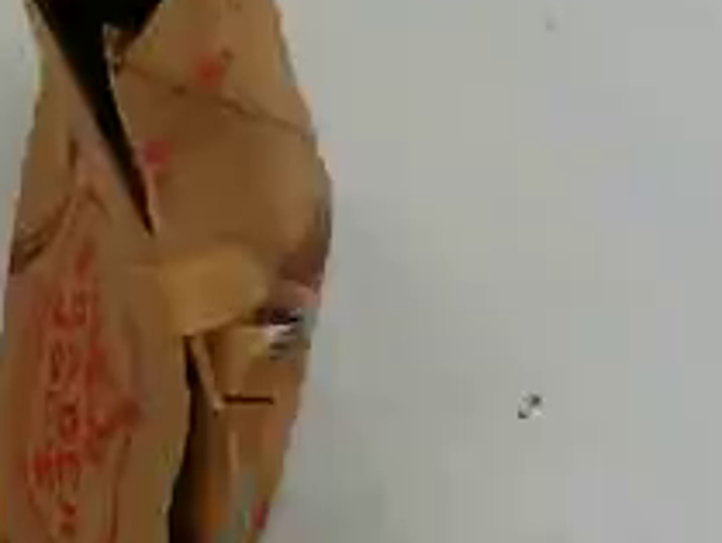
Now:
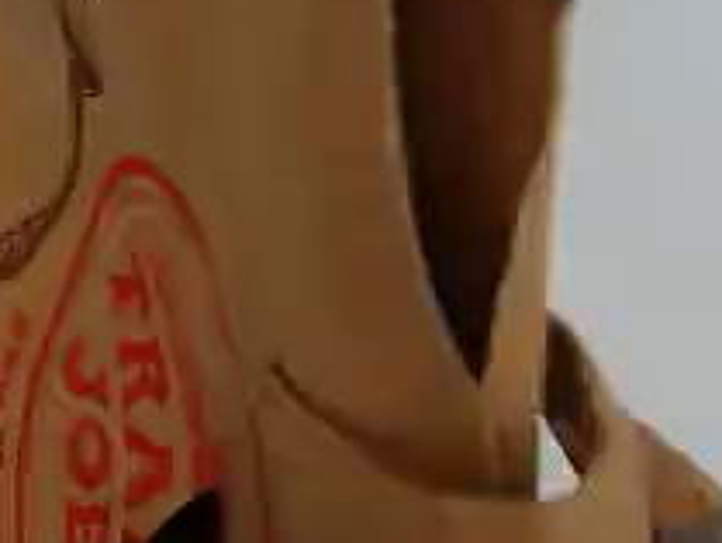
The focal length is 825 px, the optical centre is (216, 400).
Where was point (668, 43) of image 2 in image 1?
out of view
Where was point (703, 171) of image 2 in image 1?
out of view
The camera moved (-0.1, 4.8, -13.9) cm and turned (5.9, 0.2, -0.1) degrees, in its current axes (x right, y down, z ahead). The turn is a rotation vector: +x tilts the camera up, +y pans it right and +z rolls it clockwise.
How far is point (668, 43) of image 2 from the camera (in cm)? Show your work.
Match in image 1: out of view, so can't triangulate
Estimated depth: about 67.2 cm
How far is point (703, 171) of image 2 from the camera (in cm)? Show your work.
Match in image 1: out of view, so can't triangulate
Estimated depth: about 68.3 cm
